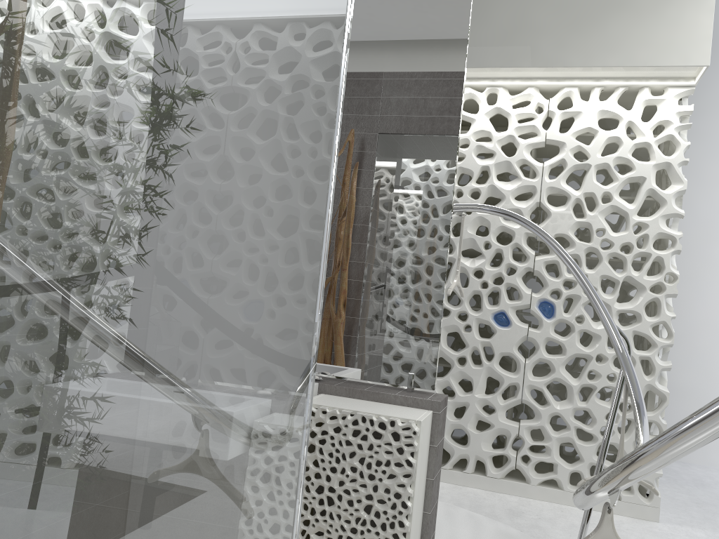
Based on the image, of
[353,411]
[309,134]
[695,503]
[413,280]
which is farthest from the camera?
[695,503]

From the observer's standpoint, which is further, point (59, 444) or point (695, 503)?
point (695, 503)

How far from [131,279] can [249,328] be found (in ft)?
0.85

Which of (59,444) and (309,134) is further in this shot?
(309,134)

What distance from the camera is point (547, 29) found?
14.5ft

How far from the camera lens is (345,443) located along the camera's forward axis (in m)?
2.34

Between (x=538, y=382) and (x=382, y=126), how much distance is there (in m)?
2.70

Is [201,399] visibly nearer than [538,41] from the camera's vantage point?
Yes

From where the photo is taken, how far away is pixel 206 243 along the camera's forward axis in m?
0.70

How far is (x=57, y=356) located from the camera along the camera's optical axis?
50 cm

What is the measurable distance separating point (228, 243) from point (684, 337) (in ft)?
22.1

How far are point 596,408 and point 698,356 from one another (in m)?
2.55

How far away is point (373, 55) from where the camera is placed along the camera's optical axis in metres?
2.81

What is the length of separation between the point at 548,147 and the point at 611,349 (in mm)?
1827

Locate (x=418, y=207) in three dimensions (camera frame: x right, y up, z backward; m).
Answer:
(0.26, 0.27, -2.70)

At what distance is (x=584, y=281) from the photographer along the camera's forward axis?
3601mm

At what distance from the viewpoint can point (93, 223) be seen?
52cm

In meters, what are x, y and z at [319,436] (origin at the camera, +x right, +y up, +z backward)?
(-0.15, -0.63, -2.37)

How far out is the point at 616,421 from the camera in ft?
14.8

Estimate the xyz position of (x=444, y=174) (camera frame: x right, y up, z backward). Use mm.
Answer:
(367, 410, -2680)

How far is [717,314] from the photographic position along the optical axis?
20.9ft

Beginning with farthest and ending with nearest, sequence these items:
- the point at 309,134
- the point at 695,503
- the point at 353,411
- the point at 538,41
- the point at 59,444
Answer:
1. the point at 695,503
2. the point at 538,41
3. the point at 353,411
4. the point at 309,134
5. the point at 59,444

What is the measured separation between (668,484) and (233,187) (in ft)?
19.1
